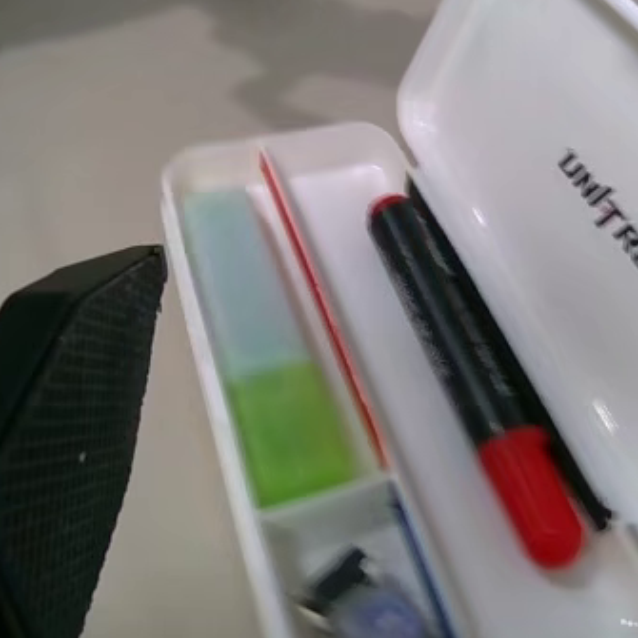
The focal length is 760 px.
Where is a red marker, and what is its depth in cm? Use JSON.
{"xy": [513, 446], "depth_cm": 19.8}
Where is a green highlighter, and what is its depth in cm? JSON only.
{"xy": [284, 412], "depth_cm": 21.2}
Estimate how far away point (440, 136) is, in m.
0.273
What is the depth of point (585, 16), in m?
0.212
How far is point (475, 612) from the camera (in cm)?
18.5
